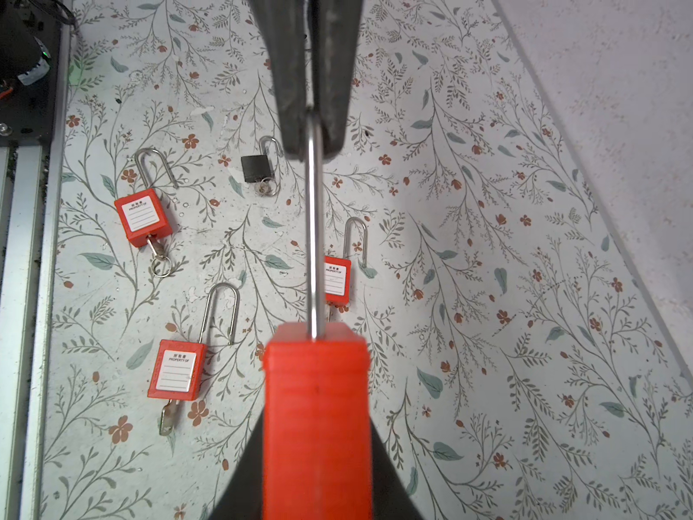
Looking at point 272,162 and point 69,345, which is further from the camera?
point 272,162

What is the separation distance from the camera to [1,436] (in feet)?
0.694

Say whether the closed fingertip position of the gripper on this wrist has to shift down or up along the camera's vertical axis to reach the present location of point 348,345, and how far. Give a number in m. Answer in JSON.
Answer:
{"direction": "up", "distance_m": 0.032}

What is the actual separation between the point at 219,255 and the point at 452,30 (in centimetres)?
54.1

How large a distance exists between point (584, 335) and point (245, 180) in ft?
1.493

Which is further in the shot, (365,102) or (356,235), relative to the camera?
(365,102)

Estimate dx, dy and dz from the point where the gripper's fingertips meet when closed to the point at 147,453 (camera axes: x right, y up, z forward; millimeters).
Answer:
(-160, -107, 142)

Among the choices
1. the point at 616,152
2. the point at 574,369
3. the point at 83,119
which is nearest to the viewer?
the point at 83,119

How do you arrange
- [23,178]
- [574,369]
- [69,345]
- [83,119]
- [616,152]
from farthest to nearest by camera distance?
[616,152], [574,369], [83,119], [23,178], [69,345]

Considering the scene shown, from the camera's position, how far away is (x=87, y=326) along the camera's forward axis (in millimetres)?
249

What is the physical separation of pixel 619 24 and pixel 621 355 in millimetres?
446

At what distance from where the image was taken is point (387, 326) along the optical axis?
0.332 m

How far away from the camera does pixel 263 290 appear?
0.304 metres

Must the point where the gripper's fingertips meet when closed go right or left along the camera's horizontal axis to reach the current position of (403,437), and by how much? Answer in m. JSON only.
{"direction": "right", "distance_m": 0.065}

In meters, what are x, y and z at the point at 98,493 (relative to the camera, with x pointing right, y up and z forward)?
(-0.202, -0.177, 0.221)

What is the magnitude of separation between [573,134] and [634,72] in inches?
3.79

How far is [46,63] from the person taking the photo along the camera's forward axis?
29.0 centimetres

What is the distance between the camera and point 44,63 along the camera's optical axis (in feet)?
0.941

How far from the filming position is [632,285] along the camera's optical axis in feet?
1.475

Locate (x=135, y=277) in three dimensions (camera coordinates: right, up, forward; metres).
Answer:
(-0.212, -0.017, 0.272)

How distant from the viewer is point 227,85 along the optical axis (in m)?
0.367

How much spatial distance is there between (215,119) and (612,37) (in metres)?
0.597

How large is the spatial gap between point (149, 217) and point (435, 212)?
0.337 m

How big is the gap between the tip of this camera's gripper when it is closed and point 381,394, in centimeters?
23.3

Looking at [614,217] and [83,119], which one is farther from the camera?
[614,217]

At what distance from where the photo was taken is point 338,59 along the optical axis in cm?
6.3

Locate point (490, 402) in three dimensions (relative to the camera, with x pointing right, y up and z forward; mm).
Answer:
(154, -144, 340)
